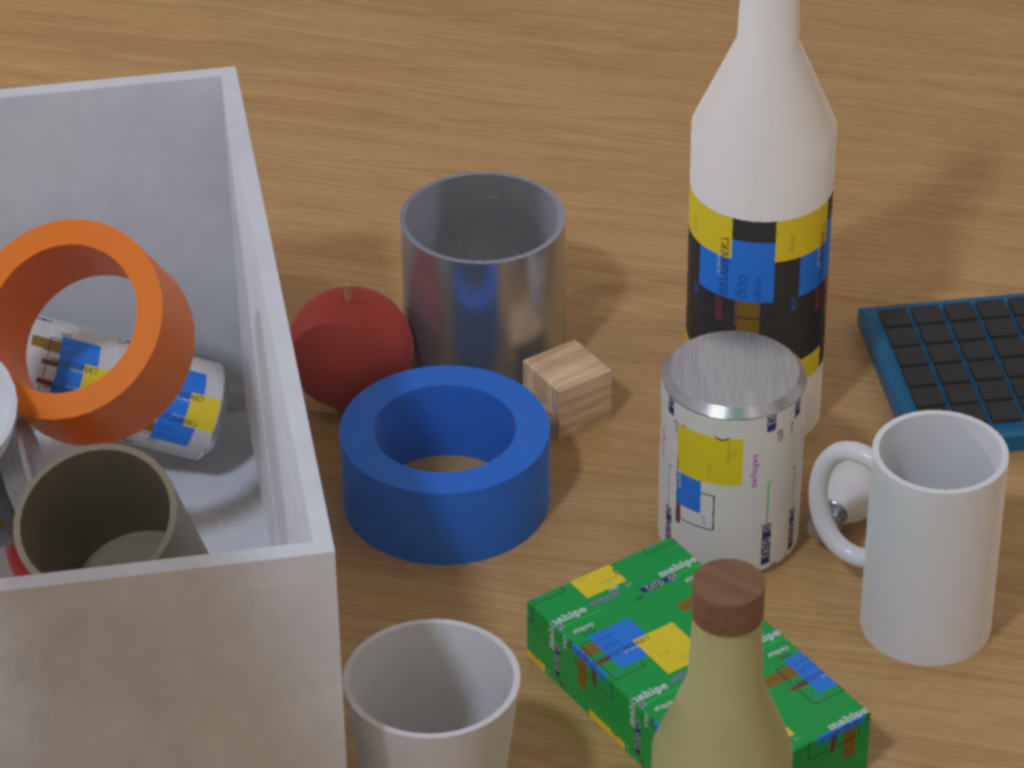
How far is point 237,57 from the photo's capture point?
210.2 cm

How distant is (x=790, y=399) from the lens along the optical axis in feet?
5.317

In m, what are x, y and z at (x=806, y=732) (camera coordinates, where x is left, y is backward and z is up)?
(-0.140, -1.527, -0.165)

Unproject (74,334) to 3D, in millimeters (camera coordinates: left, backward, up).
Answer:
(229, -1685, 26)

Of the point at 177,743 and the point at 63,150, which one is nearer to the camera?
the point at 177,743

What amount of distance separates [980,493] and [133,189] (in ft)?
1.551

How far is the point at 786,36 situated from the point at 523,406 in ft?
0.804

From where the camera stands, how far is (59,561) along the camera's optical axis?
4.858 ft

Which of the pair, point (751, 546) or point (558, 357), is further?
point (558, 357)

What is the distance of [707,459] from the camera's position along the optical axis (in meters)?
1.629

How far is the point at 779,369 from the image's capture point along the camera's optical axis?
163.7 centimetres

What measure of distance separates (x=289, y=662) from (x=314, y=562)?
0.056 m

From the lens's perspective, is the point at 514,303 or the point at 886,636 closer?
the point at 886,636

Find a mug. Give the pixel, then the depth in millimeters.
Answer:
[483,295], 1750 millimeters

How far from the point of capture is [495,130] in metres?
2.027

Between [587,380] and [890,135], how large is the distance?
36.0 cm

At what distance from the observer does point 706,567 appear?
52.14 inches

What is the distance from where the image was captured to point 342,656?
1630mm
